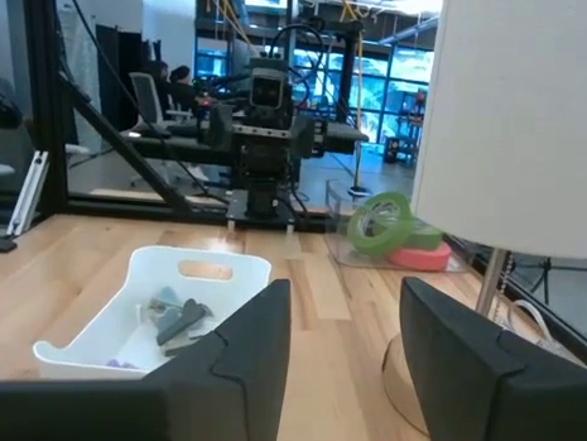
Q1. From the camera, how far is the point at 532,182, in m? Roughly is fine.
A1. 0.24 meters

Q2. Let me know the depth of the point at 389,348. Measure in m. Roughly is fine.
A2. 0.38 meters

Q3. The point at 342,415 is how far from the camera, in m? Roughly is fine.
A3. 0.34 meters

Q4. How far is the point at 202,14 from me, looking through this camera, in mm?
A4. 4200 millimeters

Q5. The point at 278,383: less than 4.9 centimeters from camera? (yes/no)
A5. no

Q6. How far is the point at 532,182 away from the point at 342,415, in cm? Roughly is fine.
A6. 23 centimeters

